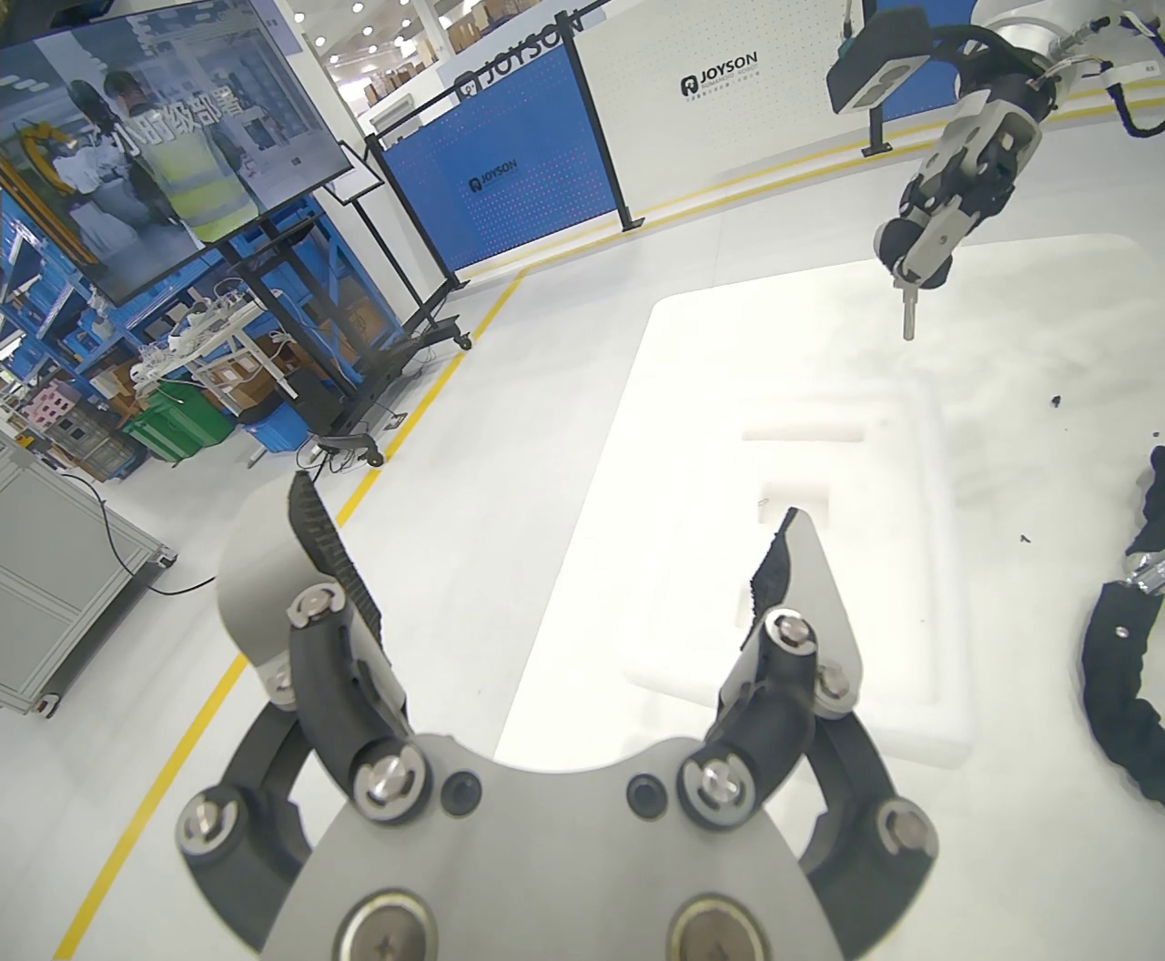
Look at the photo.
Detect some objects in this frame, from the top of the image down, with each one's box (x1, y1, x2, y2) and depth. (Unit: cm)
1. blue partition panel: [877, 0, 975, 120], 195.3 cm
2. white partition panel: [576, 0, 867, 213], 228.3 cm
3. blue partition panel: [385, 46, 615, 269], 279.3 cm
4. cardboard box: [320, 297, 388, 363], 289.1 cm
5. cardboard box: [201, 355, 261, 389], 248.8 cm
6. cardboard box: [226, 370, 278, 409], 257.4 cm
7. white foam tray: [613, 377, 975, 766], 33.7 cm
8. green plastic bin: [144, 381, 233, 447], 314.5 cm
9. cardboard box: [106, 394, 143, 423], 351.2 cm
10. blue plastic bin: [238, 402, 310, 453], 252.1 cm
11. green plastic bin: [123, 410, 204, 462], 333.7 cm

